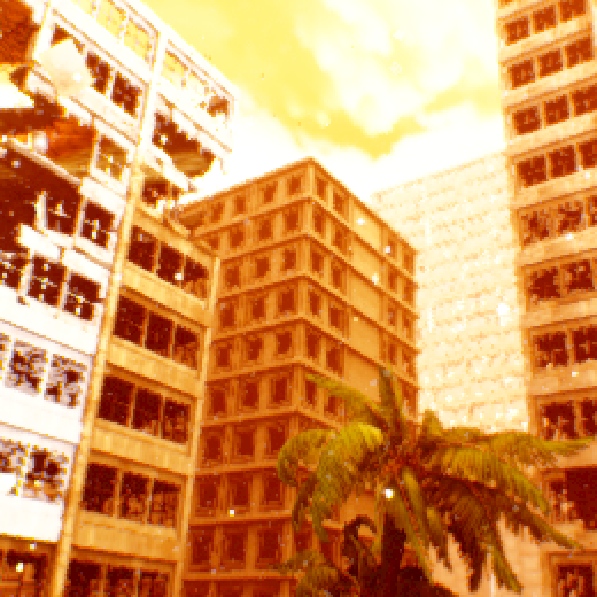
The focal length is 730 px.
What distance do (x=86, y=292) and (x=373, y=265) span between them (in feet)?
100

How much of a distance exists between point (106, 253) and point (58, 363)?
14.2ft

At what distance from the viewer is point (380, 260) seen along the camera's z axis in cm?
5681

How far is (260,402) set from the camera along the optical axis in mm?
45736

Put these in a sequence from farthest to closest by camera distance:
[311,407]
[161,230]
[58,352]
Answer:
[311,407]
[161,230]
[58,352]

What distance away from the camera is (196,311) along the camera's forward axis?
98.4 ft

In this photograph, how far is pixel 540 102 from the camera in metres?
35.0

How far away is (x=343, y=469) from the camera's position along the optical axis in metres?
16.6

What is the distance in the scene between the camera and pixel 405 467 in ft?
57.1

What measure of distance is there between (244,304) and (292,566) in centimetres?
3034

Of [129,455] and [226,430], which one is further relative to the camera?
[226,430]

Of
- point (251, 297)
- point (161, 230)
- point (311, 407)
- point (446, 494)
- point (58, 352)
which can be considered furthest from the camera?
point (251, 297)

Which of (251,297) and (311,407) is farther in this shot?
(251,297)

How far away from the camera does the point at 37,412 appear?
76.2ft

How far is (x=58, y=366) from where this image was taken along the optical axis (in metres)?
27.4

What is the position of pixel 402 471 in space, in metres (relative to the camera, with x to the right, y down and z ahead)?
(2.48, 4.02, 17.10)

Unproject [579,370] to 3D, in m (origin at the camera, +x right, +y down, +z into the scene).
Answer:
(11.32, 2.87, 28.86)

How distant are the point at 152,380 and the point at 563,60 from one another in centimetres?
2472

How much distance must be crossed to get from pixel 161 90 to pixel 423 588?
72.5 ft

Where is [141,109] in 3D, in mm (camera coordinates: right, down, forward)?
(-6301, -7742, 30125)

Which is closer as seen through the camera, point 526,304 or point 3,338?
point 3,338

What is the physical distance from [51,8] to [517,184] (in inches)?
834

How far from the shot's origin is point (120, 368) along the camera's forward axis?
2639 cm
